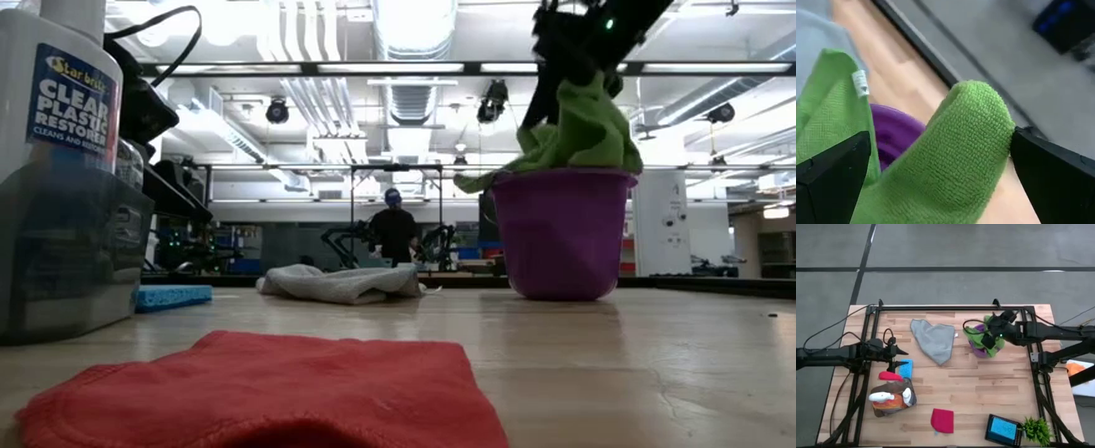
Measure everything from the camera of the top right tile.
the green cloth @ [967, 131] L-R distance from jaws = Right by 1 centimetre
